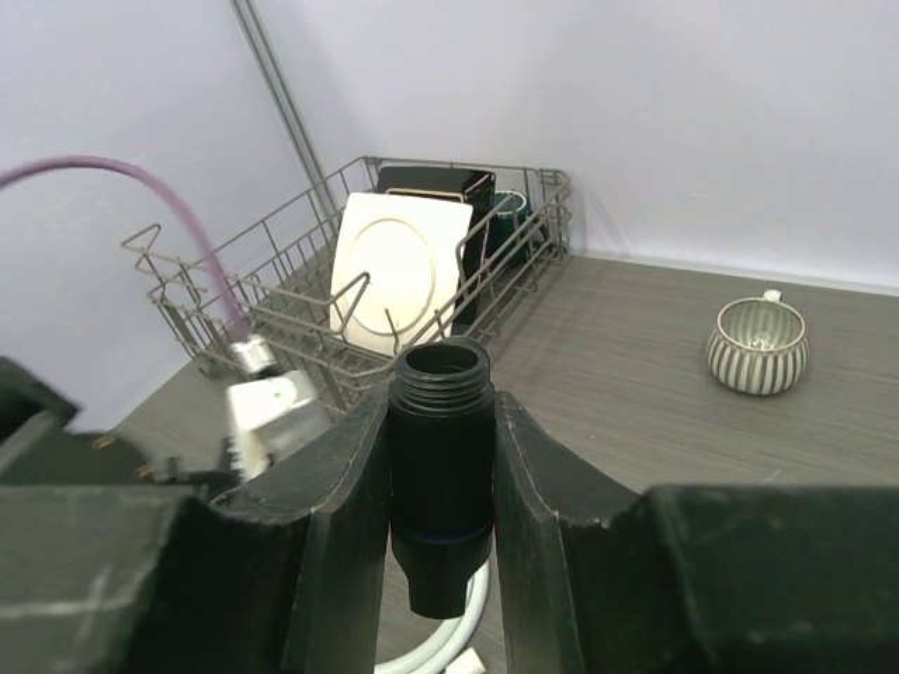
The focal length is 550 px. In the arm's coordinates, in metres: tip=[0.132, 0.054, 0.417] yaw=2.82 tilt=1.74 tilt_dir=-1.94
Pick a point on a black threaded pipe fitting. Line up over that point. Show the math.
Black threaded pipe fitting: at (441, 451)
Going straight down, the gripper lands: below the image
Error right in the image ≈ 0.005 m
Error up in the image ≈ -0.029 m (measured parallel to the ground, though from here the point appears above the landing spot)
Image right, in the arm's axes = (cos(yaw), sin(yaw)) = (cos(2.82), sin(2.82)) = (-0.949, 0.316)
Image up, in the arm's axes = (-sin(yaw), cos(yaw)) = (-0.316, -0.949)
Move = error right × image right + error up × image up = 0.005 × (-0.949, 0.316) + (-0.029) × (-0.316, -0.949) = (0.004, 0.029) m
New position = tip + move = (0.132, 0.054) + (0.004, 0.029) = (0.136, 0.083) m
Length of the move = √(0.004² + 0.029²) = 0.029 m
Lined up before moving (within 0.02 m)? 0.029 ≥ 0.02, so no
